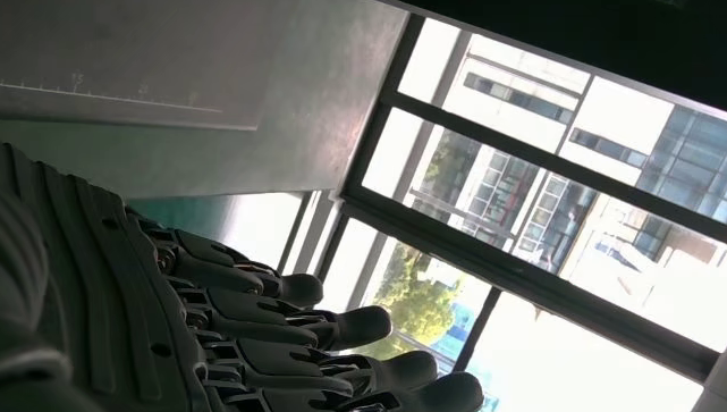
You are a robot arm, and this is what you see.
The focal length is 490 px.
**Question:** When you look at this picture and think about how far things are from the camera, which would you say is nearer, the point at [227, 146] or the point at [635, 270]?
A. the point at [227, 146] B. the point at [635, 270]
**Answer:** A

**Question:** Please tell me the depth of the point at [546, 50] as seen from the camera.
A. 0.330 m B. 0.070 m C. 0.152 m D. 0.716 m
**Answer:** A

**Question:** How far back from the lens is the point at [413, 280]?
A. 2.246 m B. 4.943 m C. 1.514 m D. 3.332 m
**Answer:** A

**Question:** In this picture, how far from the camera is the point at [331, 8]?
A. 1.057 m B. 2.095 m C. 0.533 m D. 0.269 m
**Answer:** C

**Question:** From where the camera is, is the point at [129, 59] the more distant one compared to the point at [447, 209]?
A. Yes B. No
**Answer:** B

